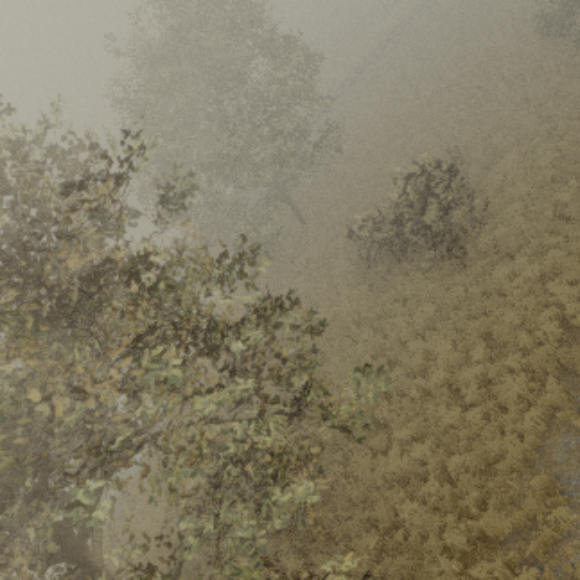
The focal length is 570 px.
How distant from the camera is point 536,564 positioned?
1233 cm

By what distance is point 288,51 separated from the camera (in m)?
24.7

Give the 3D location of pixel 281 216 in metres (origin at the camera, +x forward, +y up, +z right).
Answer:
(34.37, 4.66, -0.57)

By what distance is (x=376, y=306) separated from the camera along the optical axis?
71.3 feet

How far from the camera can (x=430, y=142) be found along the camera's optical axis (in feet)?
94.8

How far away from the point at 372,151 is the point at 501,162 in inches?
436

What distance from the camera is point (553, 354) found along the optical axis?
1521 centimetres

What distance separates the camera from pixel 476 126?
27.1 metres

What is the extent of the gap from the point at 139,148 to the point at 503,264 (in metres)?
14.0

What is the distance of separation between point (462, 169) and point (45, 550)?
20825 millimetres

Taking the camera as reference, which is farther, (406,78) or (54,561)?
(406,78)

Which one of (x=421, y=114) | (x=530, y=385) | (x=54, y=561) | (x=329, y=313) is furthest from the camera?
(x=421, y=114)

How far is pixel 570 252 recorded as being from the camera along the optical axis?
17.5 meters

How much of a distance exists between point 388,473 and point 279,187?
17.2m

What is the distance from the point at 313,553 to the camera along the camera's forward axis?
15750 millimetres

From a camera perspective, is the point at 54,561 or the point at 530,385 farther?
the point at 530,385

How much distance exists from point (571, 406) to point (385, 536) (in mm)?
5305

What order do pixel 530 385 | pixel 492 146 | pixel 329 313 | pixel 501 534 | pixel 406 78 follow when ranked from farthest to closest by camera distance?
pixel 406 78, pixel 492 146, pixel 329 313, pixel 530 385, pixel 501 534

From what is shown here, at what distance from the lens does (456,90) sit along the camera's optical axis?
3142 centimetres

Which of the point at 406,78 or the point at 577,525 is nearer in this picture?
the point at 577,525

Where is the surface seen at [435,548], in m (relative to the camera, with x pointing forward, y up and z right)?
(13.69, -5.32, 3.09)
